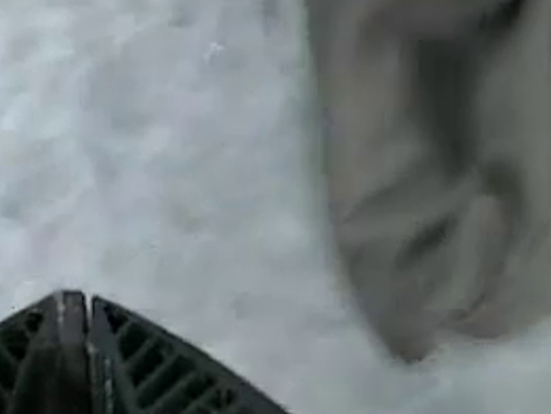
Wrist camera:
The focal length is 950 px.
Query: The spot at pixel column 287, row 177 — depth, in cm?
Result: 26.3 cm
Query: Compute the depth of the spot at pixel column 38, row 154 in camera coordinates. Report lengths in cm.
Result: 24.9 cm
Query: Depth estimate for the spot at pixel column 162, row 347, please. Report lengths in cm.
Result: 11.9 cm
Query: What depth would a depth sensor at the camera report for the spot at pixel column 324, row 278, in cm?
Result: 26.9 cm
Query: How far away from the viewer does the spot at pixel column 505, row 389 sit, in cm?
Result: 28.3 cm
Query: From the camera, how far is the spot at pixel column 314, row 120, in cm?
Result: 26.2 cm
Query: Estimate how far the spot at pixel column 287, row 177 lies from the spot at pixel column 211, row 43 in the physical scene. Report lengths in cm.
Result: 4.2 cm
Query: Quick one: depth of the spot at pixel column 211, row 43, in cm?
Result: 25.4 cm
